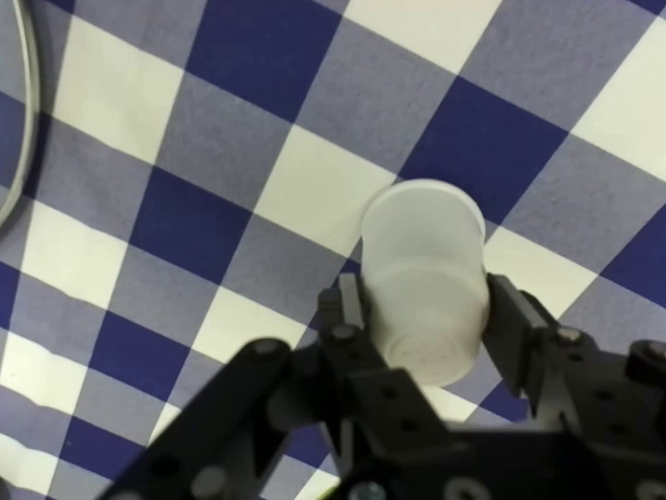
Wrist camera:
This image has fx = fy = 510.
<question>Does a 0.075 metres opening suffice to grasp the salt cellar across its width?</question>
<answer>Yes.</answer>
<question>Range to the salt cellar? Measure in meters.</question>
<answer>0.151 metres.</answer>
